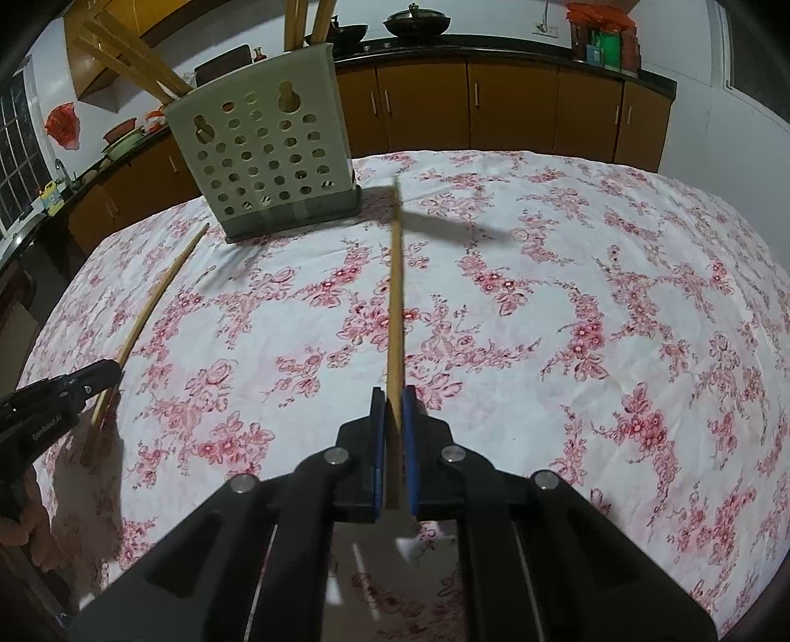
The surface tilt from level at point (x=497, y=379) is 0°.
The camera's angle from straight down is 40°.
